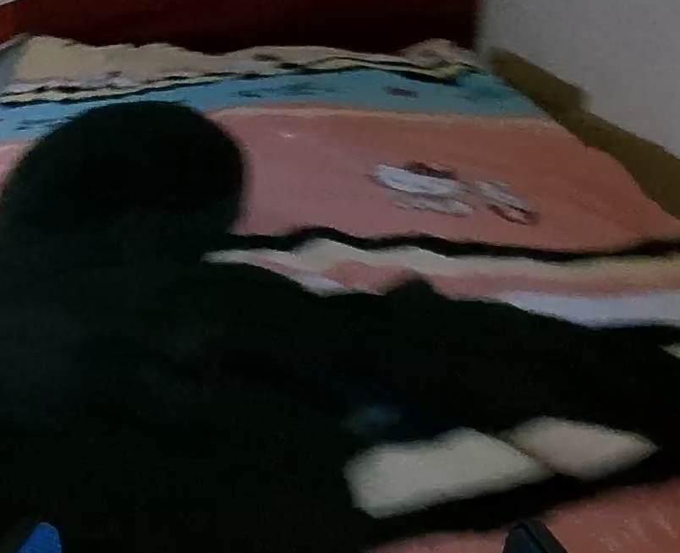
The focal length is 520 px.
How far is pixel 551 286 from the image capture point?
0.580 meters

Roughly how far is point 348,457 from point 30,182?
1.533 ft

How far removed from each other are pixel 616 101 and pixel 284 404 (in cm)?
98.5

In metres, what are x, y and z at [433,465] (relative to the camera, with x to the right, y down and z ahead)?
(0.065, 0.124, 0.331)

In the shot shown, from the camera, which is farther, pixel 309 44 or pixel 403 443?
pixel 309 44

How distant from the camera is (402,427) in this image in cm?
36.1

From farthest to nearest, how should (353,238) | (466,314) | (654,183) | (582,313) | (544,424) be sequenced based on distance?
(654,183) > (353,238) > (582,313) > (466,314) > (544,424)

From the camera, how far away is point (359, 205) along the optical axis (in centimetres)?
73.0

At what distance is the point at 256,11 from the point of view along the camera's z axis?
147.2 centimetres

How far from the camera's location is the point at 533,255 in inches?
25.35

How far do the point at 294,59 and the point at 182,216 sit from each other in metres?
1.027

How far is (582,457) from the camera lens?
1.056ft

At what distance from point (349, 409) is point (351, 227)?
33.4 centimetres

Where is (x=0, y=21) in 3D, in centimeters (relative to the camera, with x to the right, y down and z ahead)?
(-102.9, -88.2, 127.0)

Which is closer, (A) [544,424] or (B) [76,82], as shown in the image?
(A) [544,424]

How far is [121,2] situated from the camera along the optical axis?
1390 mm

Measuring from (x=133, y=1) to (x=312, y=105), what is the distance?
2.662 feet

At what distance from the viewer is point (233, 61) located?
4.644ft

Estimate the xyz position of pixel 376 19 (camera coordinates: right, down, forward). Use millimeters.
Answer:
(135, -833, 1541)

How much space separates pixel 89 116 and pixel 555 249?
2.024ft

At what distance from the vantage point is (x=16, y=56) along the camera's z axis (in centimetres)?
140.8

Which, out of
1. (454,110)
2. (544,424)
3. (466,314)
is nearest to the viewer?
(544,424)

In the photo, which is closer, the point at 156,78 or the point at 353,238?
the point at 353,238
